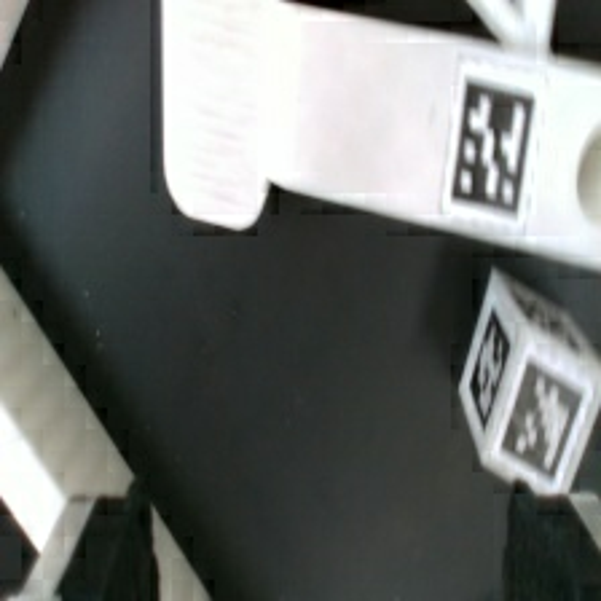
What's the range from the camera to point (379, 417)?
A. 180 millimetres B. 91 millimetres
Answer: A.
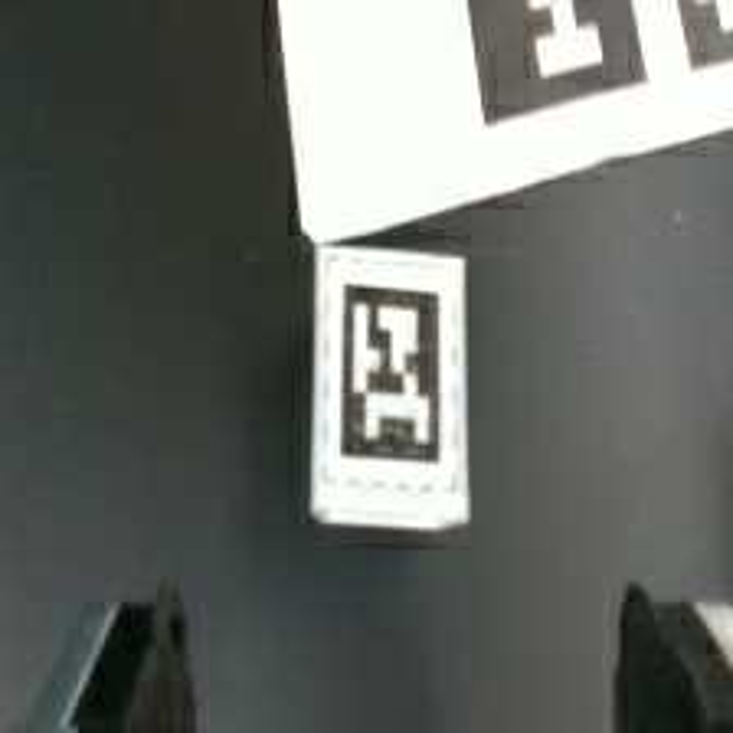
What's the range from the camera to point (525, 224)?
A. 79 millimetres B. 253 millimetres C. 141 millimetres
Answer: C.
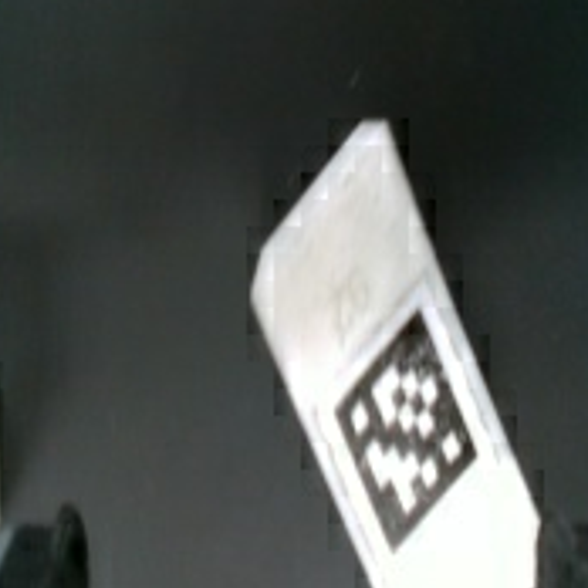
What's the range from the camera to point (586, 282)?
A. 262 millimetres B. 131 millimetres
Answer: B.
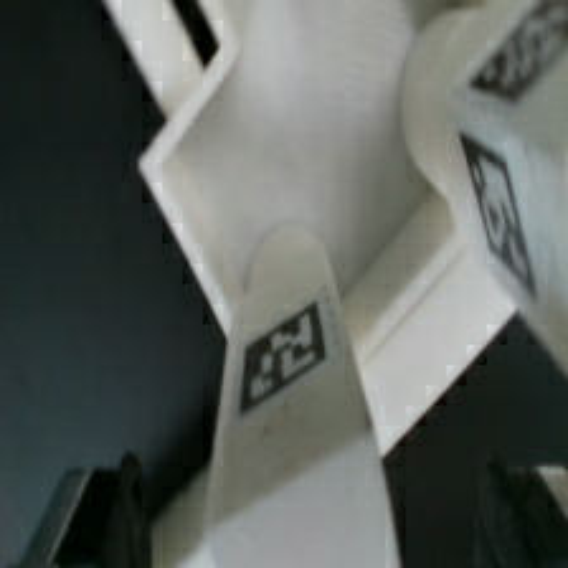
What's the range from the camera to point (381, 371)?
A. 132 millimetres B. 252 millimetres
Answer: A.
